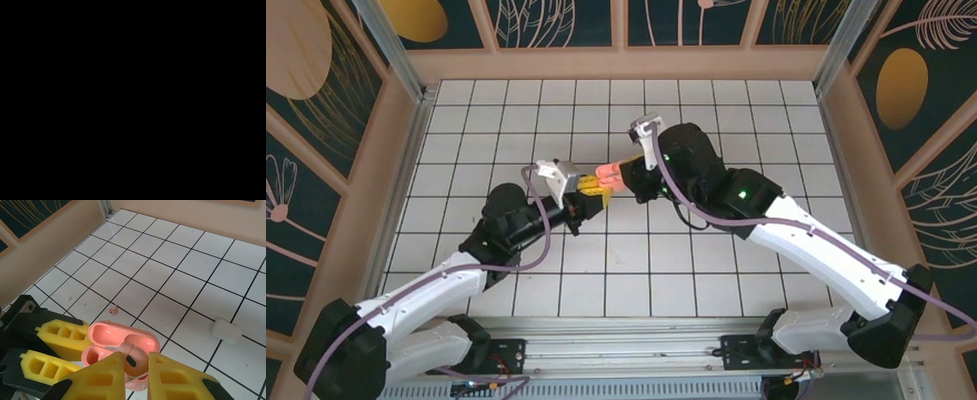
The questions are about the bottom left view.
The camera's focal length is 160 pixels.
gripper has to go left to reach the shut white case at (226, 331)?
No
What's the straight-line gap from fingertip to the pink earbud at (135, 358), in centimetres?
0.9cm
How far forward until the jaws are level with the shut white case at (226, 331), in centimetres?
23.1cm
